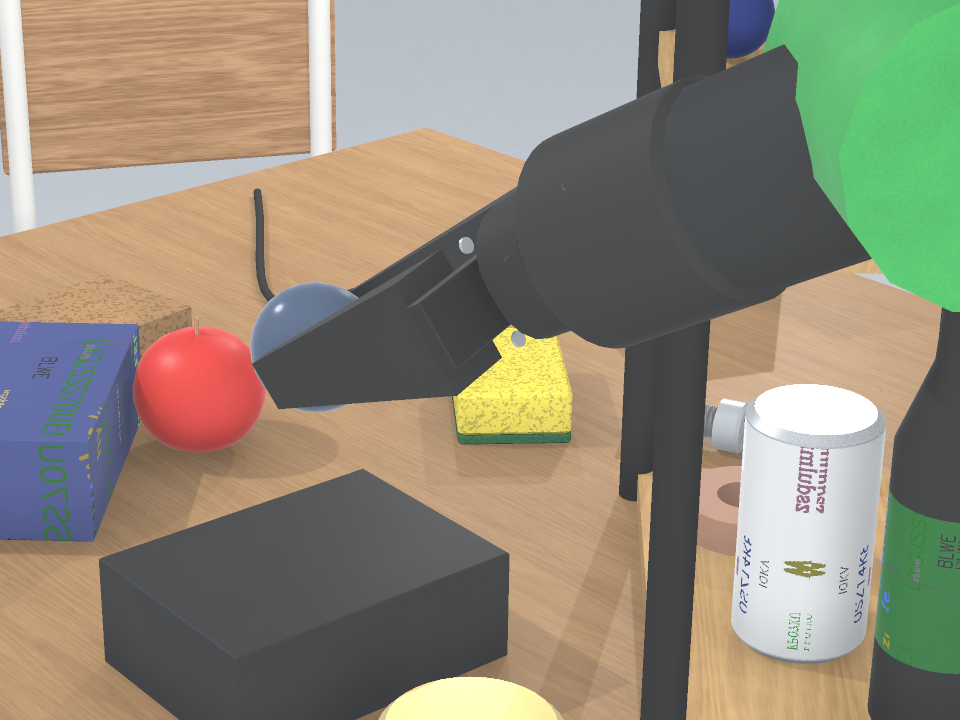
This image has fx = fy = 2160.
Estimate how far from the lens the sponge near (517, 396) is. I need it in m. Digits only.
1.291
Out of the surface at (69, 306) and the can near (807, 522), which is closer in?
can near (807, 522)
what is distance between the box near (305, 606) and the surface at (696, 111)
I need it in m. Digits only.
0.497
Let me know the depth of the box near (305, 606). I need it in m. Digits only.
1.003
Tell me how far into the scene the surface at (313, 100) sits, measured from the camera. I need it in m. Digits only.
2.738
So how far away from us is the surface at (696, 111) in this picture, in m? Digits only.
0.561
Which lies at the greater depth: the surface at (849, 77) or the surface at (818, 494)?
surface at (818, 494)
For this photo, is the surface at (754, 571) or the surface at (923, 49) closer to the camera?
surface at (923, 49)
